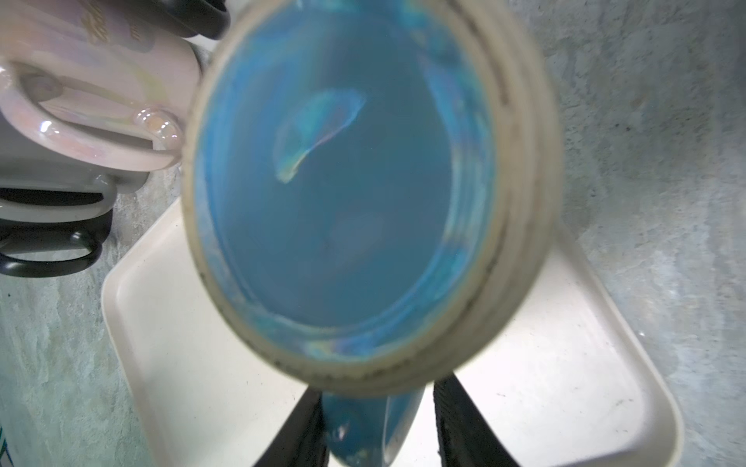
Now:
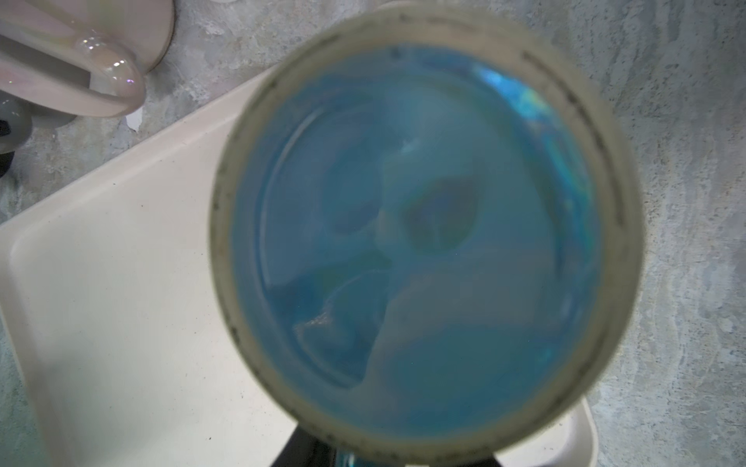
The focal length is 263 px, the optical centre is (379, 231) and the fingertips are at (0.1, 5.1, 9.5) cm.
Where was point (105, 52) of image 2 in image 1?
[155, 119]
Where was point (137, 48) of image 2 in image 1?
[176, 110]
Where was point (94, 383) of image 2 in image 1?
[181, 396]
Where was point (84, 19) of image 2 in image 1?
[140, 99]
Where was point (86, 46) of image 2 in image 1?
[140, 118]
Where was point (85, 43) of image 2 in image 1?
[139, 116]
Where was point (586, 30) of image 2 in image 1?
out of view
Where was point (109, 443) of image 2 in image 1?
[197, 449]
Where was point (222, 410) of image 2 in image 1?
[279, 412]
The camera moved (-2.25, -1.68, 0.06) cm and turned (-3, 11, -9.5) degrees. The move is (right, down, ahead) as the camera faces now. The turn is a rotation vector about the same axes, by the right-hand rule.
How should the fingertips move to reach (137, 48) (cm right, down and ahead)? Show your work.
Match in image 1: (176, 110)
Lens distortion: small
With the camera's turn undone = (176, 110) rotated by (3, -11, 9.5) degrees = (103, 23)
Disparity in x = 103 − 137 = -34 px
Pixels from centre = 103 − 379 = -276 px
Depth = (focal length × move right − pixels from centre × move ahead) ÷ disparity = (263 × (-2.25) − (-276) × 0.06) ÷ (-34) = (-591.75 − (-16.56)) ÷ (-34) = -575.19 ÷ (-34) = 16.9 cm
Right of the camera ≈ -15.7 cm
Down from the camera ≈ -11.0 cm
Offset = (right, down, depth) − fingertips = (-15.7, -11.0, 16.9) − (0.1, 5.1, 9.5) = (-15.8, -16.1, 7.4) cm
Between the fingers? no
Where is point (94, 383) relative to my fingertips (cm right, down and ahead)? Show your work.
Match in image 1: (181, 396)
Lens distortion: small
With the camera's turn undone = (181, 396) rotated by (3, -11, 9.5) degrees = (66, 363)
Disparity in x = 66 − 94 = -28 px
Pixels from centre = 66 − 379 = -313 px
Depth = (focal length × move right − pixels from centre × move ahead) ÷ disparity = (263 × (-2.25) − (-313) × 0.06) ÷ (-28) = (-591.75 − (-18.78)) ÷ (-28) = -572.97 ÷ (-28) = 20.5 cm
Right of the camera ≈ -22.3 cm
Down from the camera ≈ 11.1 cm
Offset = (right, down, depth) − fingertips = (-22.3, 11.1, 20.5) − (0.1, 5.1, 9.5) = (-22.4, 6.0, 11.0) cm
Between the fingers? no
